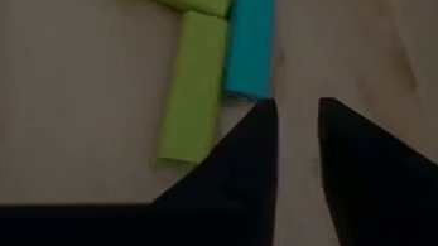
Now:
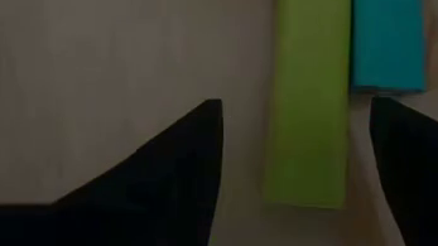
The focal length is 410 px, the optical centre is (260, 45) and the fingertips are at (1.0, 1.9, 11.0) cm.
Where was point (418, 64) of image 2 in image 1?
[267, 80]
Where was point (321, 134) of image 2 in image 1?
[198, 117]
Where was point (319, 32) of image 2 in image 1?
[205, 53]
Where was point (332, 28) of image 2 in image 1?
[214, 52]
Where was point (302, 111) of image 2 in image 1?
[188, 102]
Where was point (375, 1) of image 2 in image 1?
[243, 39]
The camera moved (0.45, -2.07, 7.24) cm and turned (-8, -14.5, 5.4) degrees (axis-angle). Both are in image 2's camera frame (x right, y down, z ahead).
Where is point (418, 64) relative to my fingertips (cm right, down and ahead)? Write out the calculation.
Same point in image 1: (267, 80)
Lens distortion: small
Without the rotation = (267, 80) rotated by (8, 14.5, -5.4) degrees = (374, 17)
Parallax in y = 17 - 64 = -47 px
Pixels from centre = 17 - 45 = -28 px
Depth = (focal length × move down - pixels from centre × move ahead) / parallax = (410 × (-2.07) - (-28) × 7.24) / (-47) = (-848.7 - (-202.72)) / (-47) = -645.98 / (-47) = 13.7 cm
Right of the camera = (x - centre x) × depth / focal length = (418 - 260) × 13.7 / 410 = 5.3 cm
Down from the camera = (y - centre y) × depth / focal length = (64 - 45) × 13.7 / 410 = 0.6 cm
From the fingertips = (right, down, depth) - fingertips = (5.3, 0.6, 13.7) - (1.0, 1.9, 11.0) = (4.3, -1.3, 2.7) cm
Between the fingers? no
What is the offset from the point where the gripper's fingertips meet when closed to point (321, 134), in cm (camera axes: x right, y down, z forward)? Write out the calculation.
Same point in image 1: (198, 117)
Lens distortion: small
Without the rotation = (198, 117) rotated by (8, 14.5, -5.4) degrees = (307, 59)
Parallax in y = 59 - 134 = -75 px
Pixels from centre = 59 - 45 = 14 px
Depth = (focal length × move down - pixels from centre × move ahead) / parallax = (410 × (-2.07) - 14 × 7.24) / (-75) = (-848.7 - 101.36) / (-75) = -950.06 / (-75) = 12.7 cm
Right of the camera = (x - centre x) × depth / focal length = (321 - 260) × 12.7 / 410 = 1.9 cm
Down from the camera = (y - centre y) × depth / focal length = (134 - 45) × 12.7 / 410 = 2.8 cm
From the fingertips = (right, down, depth) - fingertips = (1.9, 2.8, 12.7) - (1.0, 1.9, 11.0) = (0.9, 0.9, 1.7) cm
Between the fingers? maybe
